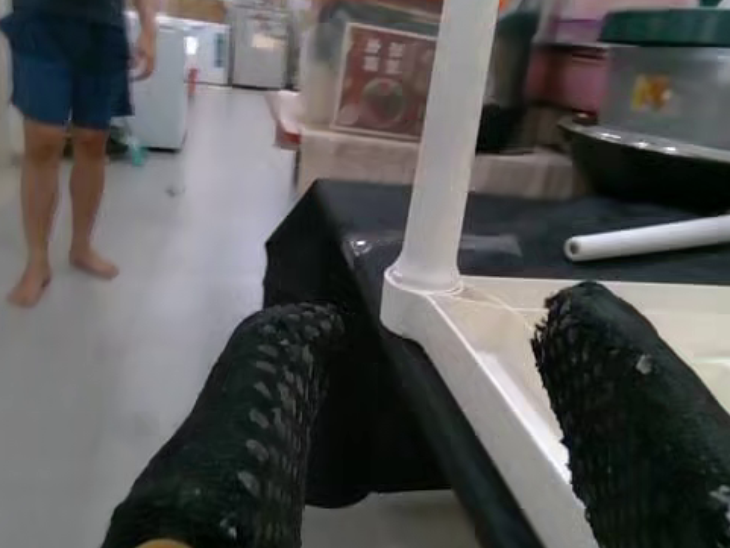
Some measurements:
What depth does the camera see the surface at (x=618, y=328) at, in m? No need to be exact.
0.08 m.
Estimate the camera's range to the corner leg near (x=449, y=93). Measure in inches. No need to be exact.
14 in.
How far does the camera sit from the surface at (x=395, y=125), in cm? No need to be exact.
117 cm.
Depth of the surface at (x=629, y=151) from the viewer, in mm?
914 mm.
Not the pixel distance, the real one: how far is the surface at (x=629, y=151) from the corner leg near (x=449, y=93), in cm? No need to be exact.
67 cm.
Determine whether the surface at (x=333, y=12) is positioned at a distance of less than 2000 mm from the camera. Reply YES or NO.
YES.
